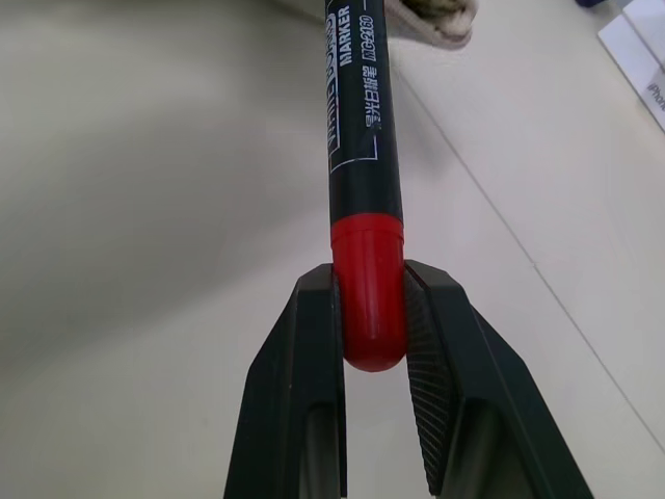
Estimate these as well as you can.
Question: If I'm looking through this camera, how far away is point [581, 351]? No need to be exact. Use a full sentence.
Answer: In camera coordinates, point [581, 351] has a depth of 241 millimetres.

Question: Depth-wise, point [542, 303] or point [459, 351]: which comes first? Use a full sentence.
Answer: In the comparison between point [542, 303] and point [459, 351], the closer to the camera is point [459, 351].

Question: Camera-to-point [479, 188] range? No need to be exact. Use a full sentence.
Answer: As far as I can tell, point [479, 188] is 256 millimetres from the camera.

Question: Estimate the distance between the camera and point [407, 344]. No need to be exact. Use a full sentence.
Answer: Point [407, 344] has a depth from the camera of 87 millimetres.

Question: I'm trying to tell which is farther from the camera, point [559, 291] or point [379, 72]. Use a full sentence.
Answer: In terms of distance to the camera, between point [559, 291] and point [379, 72] the larger belongs to point [559, 291].

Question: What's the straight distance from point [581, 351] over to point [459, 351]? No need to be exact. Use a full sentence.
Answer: In the real scene, point [581, 351] and point [459, 351] are separated by 223 millimetres, point to point.

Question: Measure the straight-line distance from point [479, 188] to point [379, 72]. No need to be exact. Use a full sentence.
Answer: The direct distance between point [479, 188] and point [379, 72] works out to 170 millimetres.

